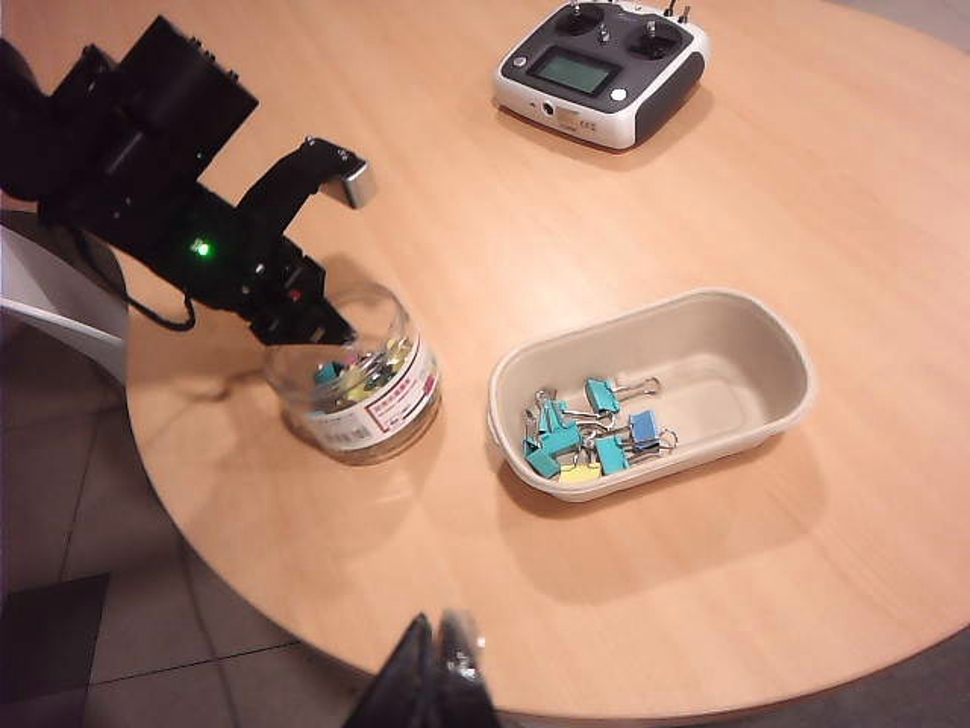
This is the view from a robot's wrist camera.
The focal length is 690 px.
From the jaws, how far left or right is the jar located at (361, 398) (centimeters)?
For the jar located at (361, 398): 7.7 cm left.
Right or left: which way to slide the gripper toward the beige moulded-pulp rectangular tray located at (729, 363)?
right
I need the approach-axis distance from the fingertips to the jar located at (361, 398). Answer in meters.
0.280 m.
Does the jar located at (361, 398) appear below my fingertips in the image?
No.
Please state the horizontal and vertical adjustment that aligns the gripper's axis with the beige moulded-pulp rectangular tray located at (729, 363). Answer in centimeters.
Move the gripper 16.1 cm right and 16.2 cm down.
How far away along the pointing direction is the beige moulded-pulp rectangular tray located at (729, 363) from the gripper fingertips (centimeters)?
Around 33.7 cm to go.
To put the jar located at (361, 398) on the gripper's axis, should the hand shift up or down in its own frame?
In the gripper frame, pointing straight at the jar located at (361, 398) requires the gripper to move down.
